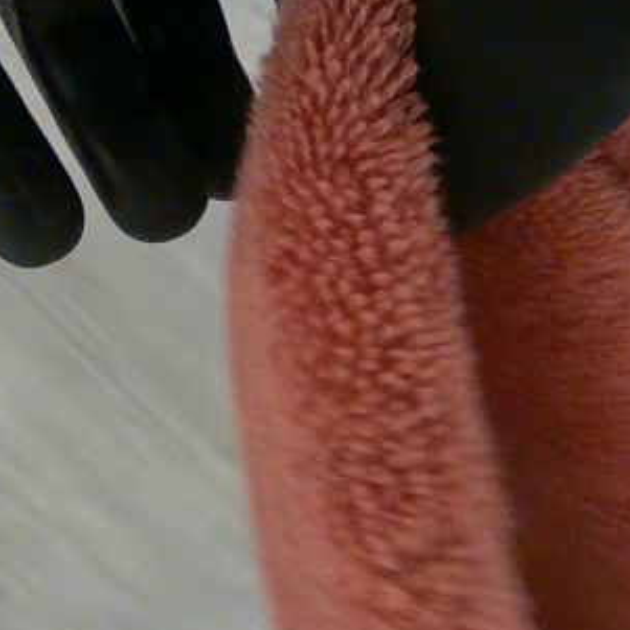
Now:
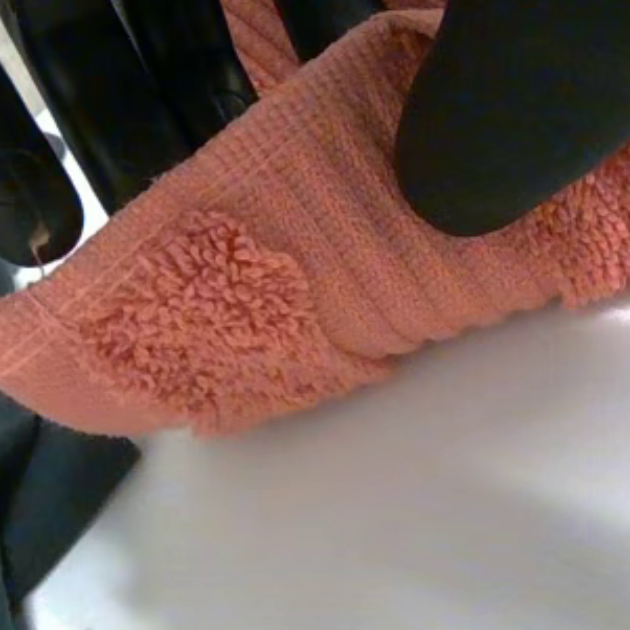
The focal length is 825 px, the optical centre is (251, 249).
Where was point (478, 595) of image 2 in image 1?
out of view
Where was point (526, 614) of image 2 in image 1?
out of view
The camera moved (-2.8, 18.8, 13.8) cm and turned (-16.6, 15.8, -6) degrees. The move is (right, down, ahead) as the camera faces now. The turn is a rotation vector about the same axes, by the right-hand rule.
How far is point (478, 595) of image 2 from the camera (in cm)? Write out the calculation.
Match in image 1: out of view, so can't triangulate
Depth ≈ 10.4 cm
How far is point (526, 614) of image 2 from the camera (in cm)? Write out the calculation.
Match in image 1: out of view, so can't triangulate
Depth ≈ 9.9 cm
